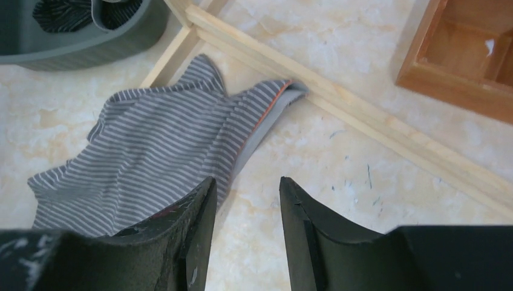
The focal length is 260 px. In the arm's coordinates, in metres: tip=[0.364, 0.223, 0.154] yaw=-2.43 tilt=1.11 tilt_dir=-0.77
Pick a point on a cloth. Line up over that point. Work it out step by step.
Cloth: at (61, 15)
Going straight down, the gripper lands at: (273, 195)
Gap right in the picture ≈ -0.285 m
Gap up in the picture ≈ 0.241 m
Picture right, in the arm's axes = (cos(yaw), sin(yaw)) = (cos(-2.43), sin(-2.43)) = (-0.757, -0.653)
Picture up, in the arm's axes = (-sin(yaw), cos(yaw)) = (0.653, -0.757)
Move = gap right * picture right + gap up * picture up = -0.285 * (-0.757, -0.653) + 0.241 * (0.653, -0.757) = (0.373, 0.004) m
Target = tip + move = (0.364, 0.223) + (0.373, 0.004) = (0.737, 0.227) m
Length of the move = sqrt(0.373^2 + 0.004^2) = 0.373 m
Lined up before moving (within 0.02 m)? 0.373 >= 0.02, so no
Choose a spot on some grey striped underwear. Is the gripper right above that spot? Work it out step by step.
Grey striped underwear: at (175, 134)
Going straight down, the gripper lands at: (273, 195)
Gap right in the picture ≈ -0.104 m
Gap up in the picture ≈ 0.065 m
Picture right, in the arm's axes = (cos(yaw), sin(yaw)) = (cos(-2.43), sin(-2.43)) = (-0.757, -0.653)
Picture up, in the arm's axes = (-sin(yaw), cos(yaw)) = (0.653, -0.757)
Move = gap right * picture right + gap up * picture up = -0.104 * (-0.757, -0.653) + 0.065 * (0.653, -0.757) = (0.121, 0.019) m
Target = tip + move = (0.364, 0.223) + (0.121, 0.019) = (0.485, 0.242) m
Length of the move = sqrt(0.121^2 + 0.019^2) = 0.122 m
Lined up (within 0.02 m)? 0.122 >= 0.02, so no
